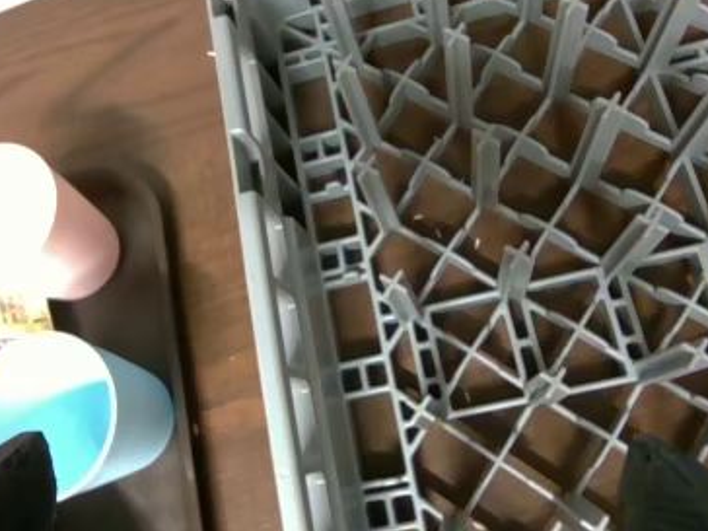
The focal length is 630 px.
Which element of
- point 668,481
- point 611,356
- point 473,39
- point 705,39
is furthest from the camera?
point 473,39

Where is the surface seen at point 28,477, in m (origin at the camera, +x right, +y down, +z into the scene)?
(-0.045, 0.030, 0.087)

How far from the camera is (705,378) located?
0.302m

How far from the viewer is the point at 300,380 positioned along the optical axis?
26.9 centimetres

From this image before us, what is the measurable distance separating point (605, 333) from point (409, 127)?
0.156 meters

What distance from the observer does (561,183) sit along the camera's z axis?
0.340 m

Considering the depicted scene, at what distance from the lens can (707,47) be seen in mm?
333

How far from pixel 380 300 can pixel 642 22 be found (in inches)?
8.44

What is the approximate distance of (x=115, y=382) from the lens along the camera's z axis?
0.288m

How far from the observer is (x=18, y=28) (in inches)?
17.99

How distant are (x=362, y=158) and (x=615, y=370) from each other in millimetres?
174

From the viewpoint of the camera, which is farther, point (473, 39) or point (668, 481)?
point (473, 39)

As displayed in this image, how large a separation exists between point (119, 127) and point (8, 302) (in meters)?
0.134

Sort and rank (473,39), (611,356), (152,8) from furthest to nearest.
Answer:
(152,8), (473,39), (611,356)

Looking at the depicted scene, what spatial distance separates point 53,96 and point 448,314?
0.313m

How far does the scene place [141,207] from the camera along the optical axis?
0.394m

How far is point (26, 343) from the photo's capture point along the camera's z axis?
293mm

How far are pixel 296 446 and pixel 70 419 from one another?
15.6cm

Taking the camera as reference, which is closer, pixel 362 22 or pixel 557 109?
pixel 557 109

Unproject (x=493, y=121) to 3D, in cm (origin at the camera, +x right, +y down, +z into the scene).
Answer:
(7.9, -8.2, 35.8)

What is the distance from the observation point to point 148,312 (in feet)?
1.227

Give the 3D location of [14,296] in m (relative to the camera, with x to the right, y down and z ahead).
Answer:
(-0.196, 0.018, 0.360)

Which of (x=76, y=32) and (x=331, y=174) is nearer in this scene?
(x=331, y=174)
